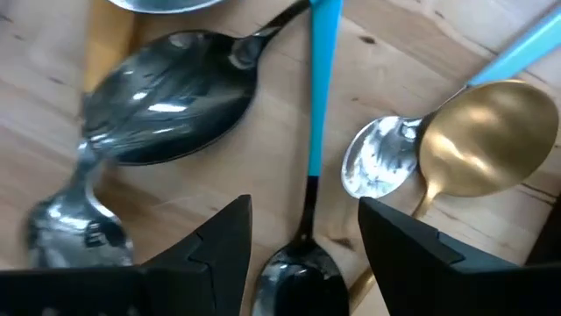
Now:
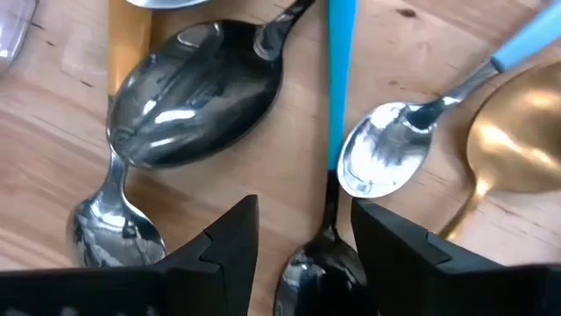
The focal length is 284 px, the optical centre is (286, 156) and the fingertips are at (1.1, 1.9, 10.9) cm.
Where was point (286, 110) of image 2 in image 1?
[259, 118]
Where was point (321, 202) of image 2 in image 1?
[298, 206]
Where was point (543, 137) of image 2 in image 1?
[481, 146]
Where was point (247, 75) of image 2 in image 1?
[227, 81]
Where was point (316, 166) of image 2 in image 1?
[291, 172]
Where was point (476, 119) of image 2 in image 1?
[427, 130]
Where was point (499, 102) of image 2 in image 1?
[446, 116]
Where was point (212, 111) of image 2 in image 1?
[198, 109]
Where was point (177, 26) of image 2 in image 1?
[159, 32]
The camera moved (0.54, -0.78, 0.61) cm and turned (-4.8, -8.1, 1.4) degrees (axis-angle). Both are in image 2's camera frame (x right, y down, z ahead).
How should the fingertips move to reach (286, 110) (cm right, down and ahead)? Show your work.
In image 1: (259, 118)
Lens distortion: small
Corrected for the turn = (259, 118) rotated by (4.8, 8.1, -1.4) degrees = (298, 94)
Parallax in y = 94 − 110 = -16 px
Pixels from centre = 94 − 156 = -62 px
Depth = (focal length × move down − pixels from centre × move ahead) ÷ parallax = (284 × (-0.78) − (-62) × 0.61) ÷ (-16) = (-221.52 − (-37.82)) ÷ (-16) = -183.7 ÷ (-16) = 11.5 cm
Right of the camera = (x − centre x) × depth ÷ focal length = (286 − 286) × 11.5 ÷ 284 = 0.0 cm
Down from the camera = (y − centre y) × depth ÷ focal length = (110 − 156) × 11.5 ÷ 284 = -1.9 cm
From the fingertips = (right, down, depth) − fingertips = (0.0, -1.9, 11.5) − (1.1, 1.9, 10.9) = (-1.1, -3.8, 0.6) cm
Between the fingers? no
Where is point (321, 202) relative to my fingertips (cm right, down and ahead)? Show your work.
In image 1: (298, 206)
Lens distortion: small
Corrected for the turn = (298, 206) rotated by (4.8, 8.1, -1.4) degrees = (339, 182)
Parallax in y = 182 − 202 = -20 px
Pixels from centre = 182 − 156 = 26 px
Depth = (focal length × move down − pixels from centre × move ahead) ÷ parallax = (284 × (-0.78) − 26 × 0.61) ÷ (-20) = (-221.52 − 15.86) ÷ (-20) = -237.38 ÷ (-20) = 11.9 cm
Right of the camera = (x − centre x) × depth ÷ focal length = (321 − 286) × 11.9 ÷ 284 = 1.5 cm
Down from the camera = (y − centre y) × depth ÷ focal length = (202 − 156) × 11.9 ÷ 284 = 1.9 cm
From the fingertips = (right, down, depth) − fingertips = (1.5, 1.9, 11.9) − (1.1, 1.9, 10.9) = (0.4, 0.0, 1.0) cm
Between the fingers? maybe
